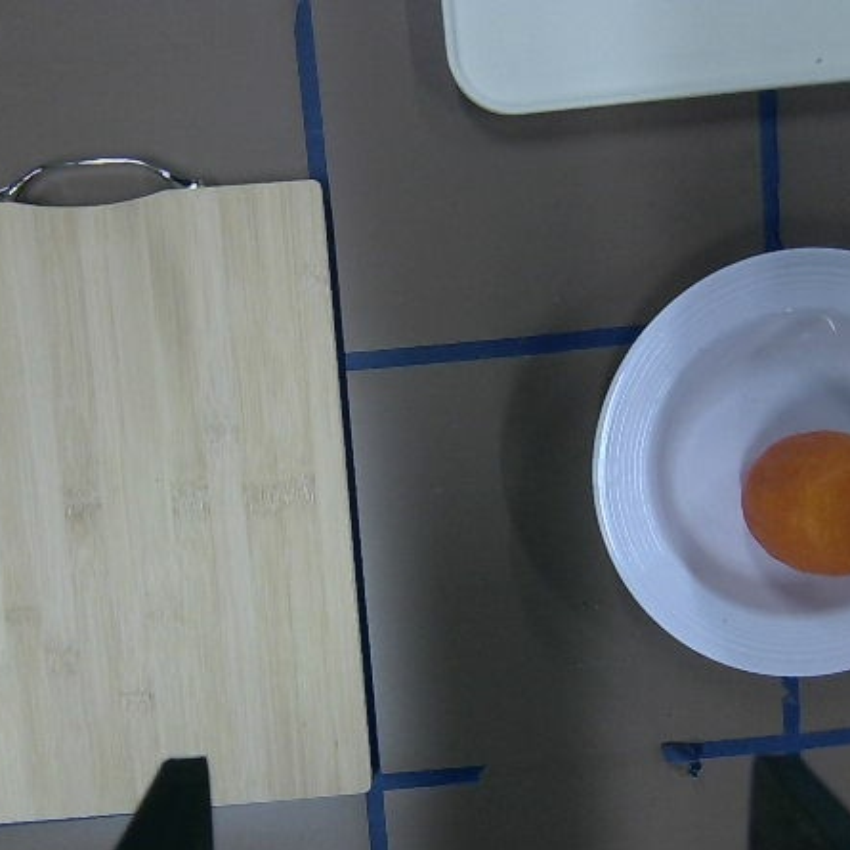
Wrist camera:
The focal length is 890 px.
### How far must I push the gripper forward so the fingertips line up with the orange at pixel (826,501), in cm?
26.5 cm

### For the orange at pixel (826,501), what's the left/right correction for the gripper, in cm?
18.6 cm to the right

